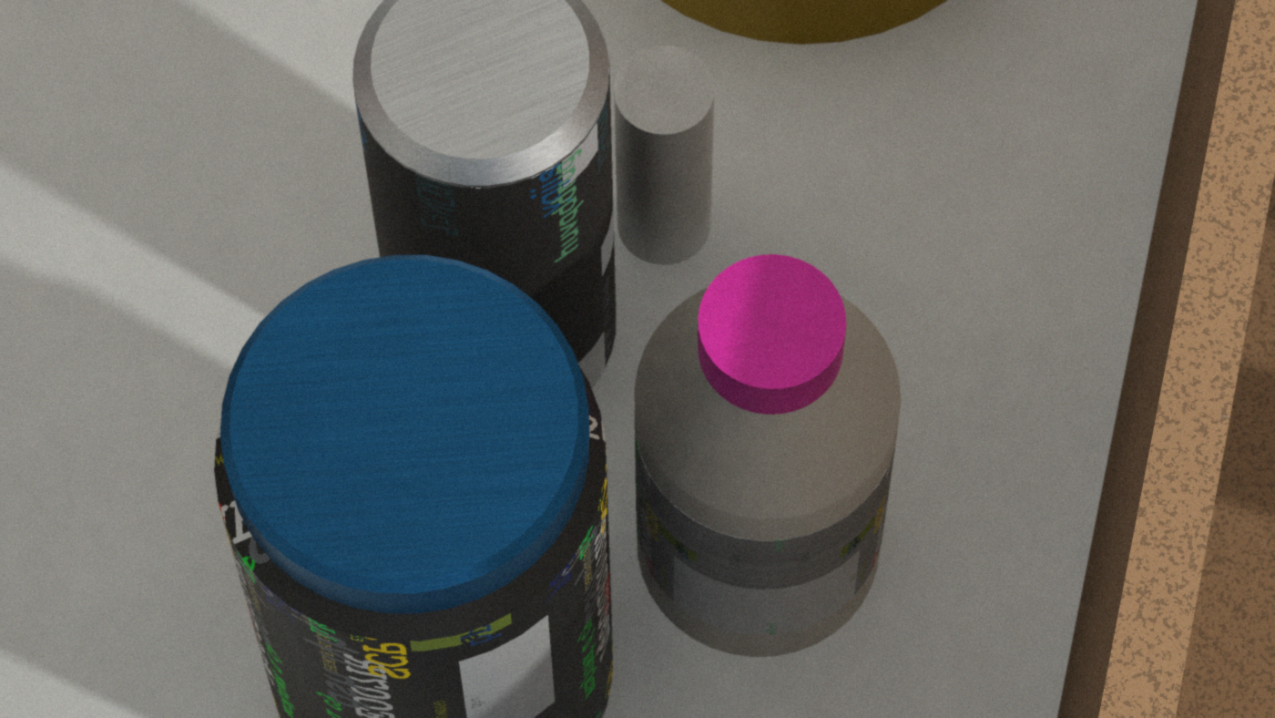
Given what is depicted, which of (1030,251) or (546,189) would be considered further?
(1030,251)

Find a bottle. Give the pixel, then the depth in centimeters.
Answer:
(763,458), 78.7 centimeters

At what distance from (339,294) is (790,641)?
0.169m

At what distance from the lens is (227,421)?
2.421 ft

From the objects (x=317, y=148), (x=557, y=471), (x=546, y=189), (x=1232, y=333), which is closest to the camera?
(x=1232, y=333)

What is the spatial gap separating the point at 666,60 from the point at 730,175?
70 mm

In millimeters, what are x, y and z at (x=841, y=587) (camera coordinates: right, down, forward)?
(45, 51, 848)

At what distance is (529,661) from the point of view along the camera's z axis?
2.536 feet

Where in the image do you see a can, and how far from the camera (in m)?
[496, 149], 0.776 m

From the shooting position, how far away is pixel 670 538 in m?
0.829

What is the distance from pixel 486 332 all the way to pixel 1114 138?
0.780 ft

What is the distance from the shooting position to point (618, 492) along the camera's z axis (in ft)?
2.919

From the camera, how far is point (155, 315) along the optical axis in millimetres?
909

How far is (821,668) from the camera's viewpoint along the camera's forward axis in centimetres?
87.2

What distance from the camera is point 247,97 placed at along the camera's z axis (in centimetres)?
93.3

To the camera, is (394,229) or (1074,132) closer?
(394,229)

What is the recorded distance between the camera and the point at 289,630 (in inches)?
29.92

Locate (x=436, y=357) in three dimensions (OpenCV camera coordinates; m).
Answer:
(-0.039, 0.000, 0.742)

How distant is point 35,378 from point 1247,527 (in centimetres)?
28.6
